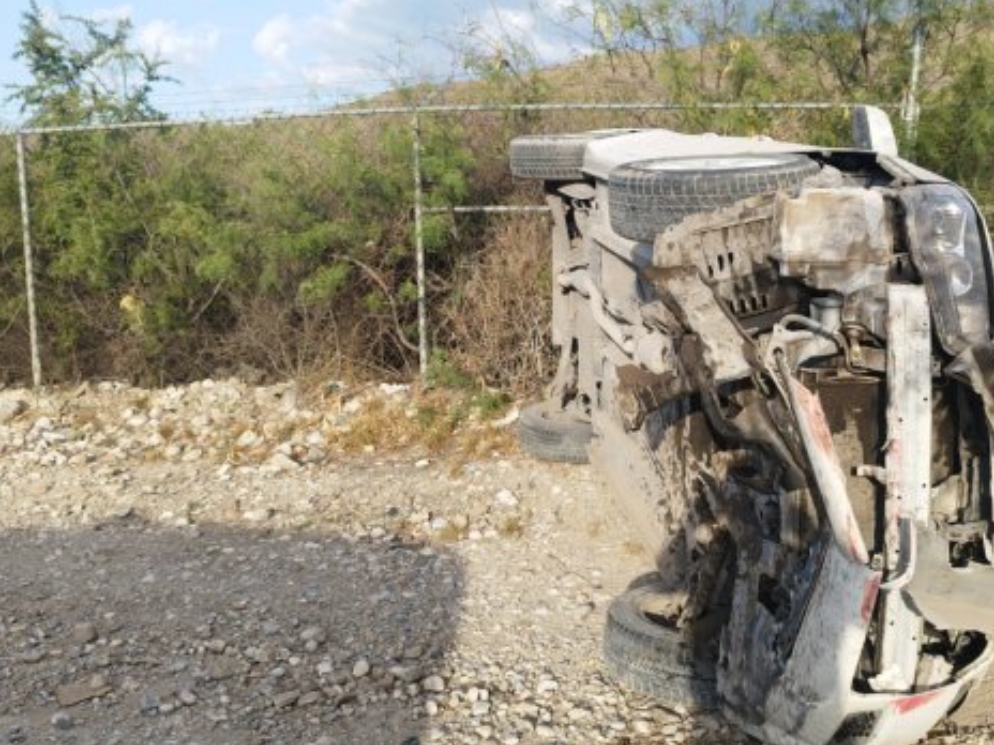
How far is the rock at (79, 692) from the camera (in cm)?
429.3
